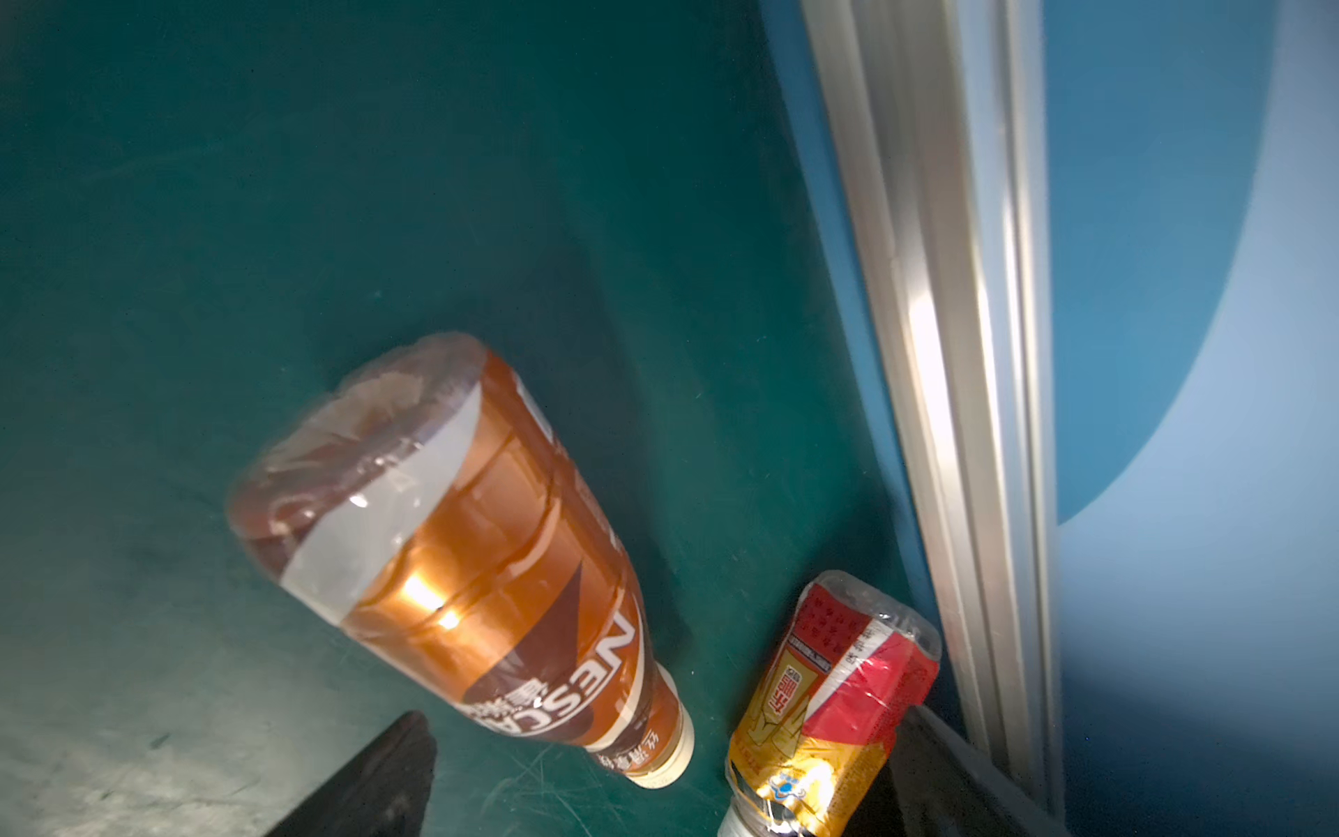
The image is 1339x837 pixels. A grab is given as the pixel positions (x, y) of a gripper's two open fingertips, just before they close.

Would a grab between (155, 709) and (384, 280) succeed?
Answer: No

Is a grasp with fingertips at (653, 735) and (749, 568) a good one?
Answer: No

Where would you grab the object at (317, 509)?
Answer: [[374, 672], [642, 572]]

